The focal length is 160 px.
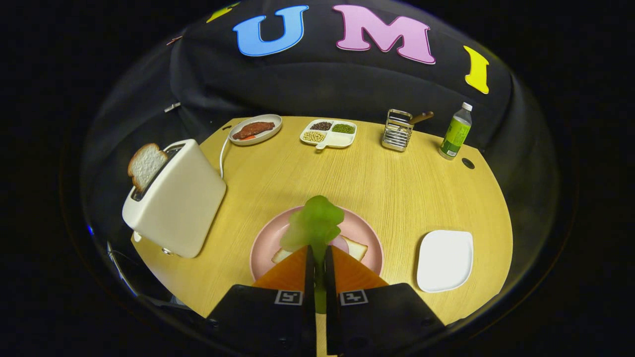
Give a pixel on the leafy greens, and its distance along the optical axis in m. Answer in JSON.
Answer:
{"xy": [314, 223], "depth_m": 0.161}

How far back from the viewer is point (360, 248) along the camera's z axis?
226 mm

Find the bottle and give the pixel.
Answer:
[456, 133]

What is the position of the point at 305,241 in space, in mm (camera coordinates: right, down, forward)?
(-17, 64, 153)

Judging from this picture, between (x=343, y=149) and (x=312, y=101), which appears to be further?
(x=312, y=101)

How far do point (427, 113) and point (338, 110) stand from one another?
0.385m

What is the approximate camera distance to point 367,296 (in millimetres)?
61

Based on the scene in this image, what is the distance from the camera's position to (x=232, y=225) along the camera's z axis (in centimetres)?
28.1

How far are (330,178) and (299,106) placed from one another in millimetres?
441

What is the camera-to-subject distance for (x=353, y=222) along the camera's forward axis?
263 millimetres

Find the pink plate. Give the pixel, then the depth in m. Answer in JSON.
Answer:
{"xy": [258, 248], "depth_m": 0.225}

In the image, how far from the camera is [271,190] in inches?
13.49

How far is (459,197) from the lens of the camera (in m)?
0.299

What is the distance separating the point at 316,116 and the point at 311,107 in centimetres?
5.0

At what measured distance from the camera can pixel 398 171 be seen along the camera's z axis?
0.368m

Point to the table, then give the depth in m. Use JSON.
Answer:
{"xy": [298, 173], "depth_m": 0.375}

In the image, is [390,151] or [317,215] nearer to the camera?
[317,215]

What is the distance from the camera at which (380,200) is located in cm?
31.5

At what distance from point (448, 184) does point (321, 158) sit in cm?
35.0

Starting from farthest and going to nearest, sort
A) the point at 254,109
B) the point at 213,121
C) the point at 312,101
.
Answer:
the point at 213,121, the point at 254,109, the point at 312,101

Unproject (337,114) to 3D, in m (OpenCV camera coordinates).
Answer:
(0.063, -0.326, 0.599)
